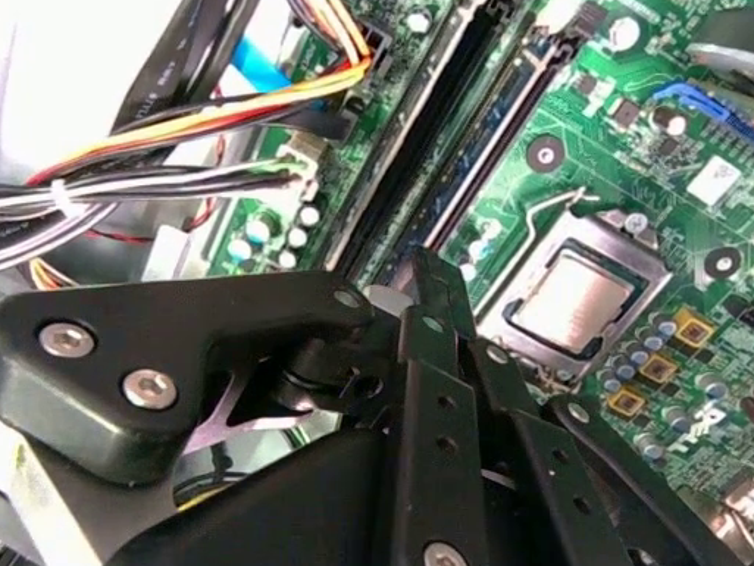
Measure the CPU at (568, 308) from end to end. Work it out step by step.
True size ≈ 3.2 cm
Endpoints: (546, 338), (601, 268)
Apparent size = sqrt((601 - 546)^2 + (338 - 268)^2) = 89 px
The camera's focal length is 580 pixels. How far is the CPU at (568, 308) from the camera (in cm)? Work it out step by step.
Distance = focal length * true size / apparent size = 580 * 3.2 / 89 = 20.9 cm
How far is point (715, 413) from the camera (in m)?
0.23
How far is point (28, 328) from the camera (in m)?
0.07
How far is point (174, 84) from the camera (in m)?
0.13
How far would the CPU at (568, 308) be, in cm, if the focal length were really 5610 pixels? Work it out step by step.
Distance = focal length * true size / apparent size = 5610 * 3.2 / 89 = 201.7 cm
